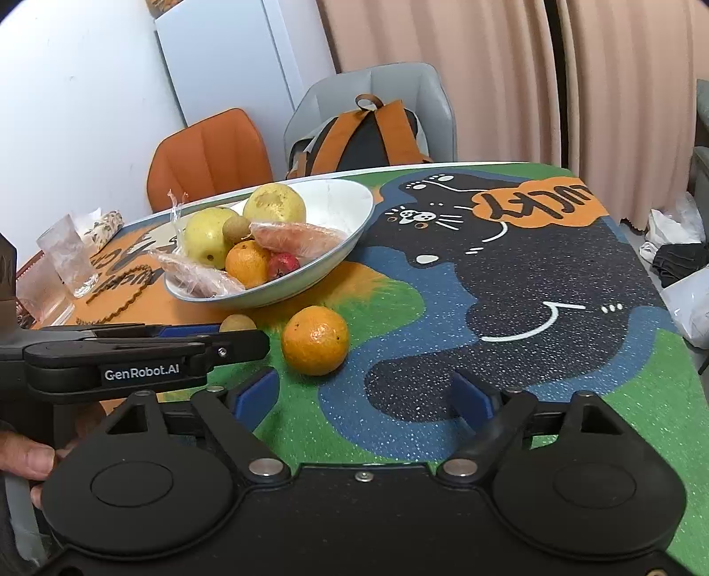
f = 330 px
Prompt: The orange at pixel 316,336: how wide, in centimetres? A rough figure will do.
Response: 4

Prompt: Which has more distance from the camera: the orange at pixel 316,336 or the small brown kiwi at pixel 235,231?
Response: small brown kiwi

Prompt: How far off is the small red fruit from whoever took this picture, in centimetres? A rough figure will do.
Response: 25

